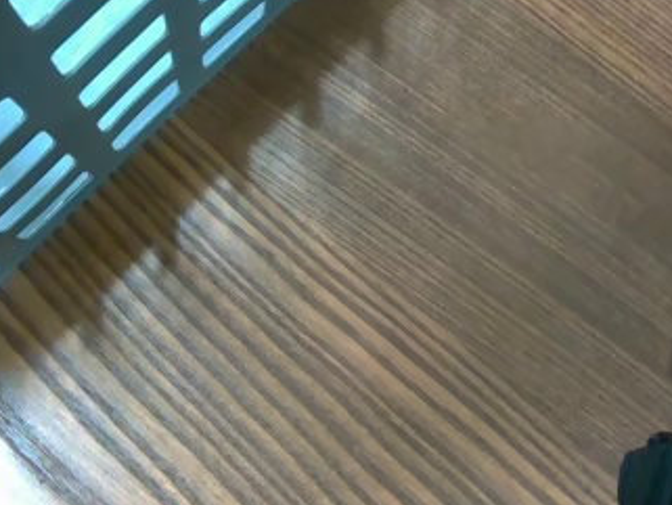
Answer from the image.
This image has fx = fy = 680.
Locate the wooden table with one point.
=> (440, 166)
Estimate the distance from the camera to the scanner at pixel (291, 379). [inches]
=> No scanner in view, so I can't say.
